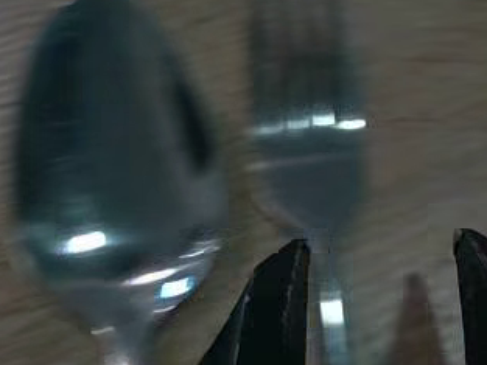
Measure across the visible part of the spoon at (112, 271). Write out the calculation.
True size: about 2.9 cm
Opposite edges: (31, 271), (209, 271)
Size in pixels = 209 - 31 = 178 px
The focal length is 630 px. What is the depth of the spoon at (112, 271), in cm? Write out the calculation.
Depth = focal length * true size / size in pixels = 630 * 2.9 / 178 = 10.3 cm
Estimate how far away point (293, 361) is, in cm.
8.0
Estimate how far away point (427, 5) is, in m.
0.14
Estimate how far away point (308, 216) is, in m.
0.12
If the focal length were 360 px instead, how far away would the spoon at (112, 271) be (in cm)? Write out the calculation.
Depth = focal length * true size / size in pixels = 360 * 2.9 / 178 = 5.9 cm
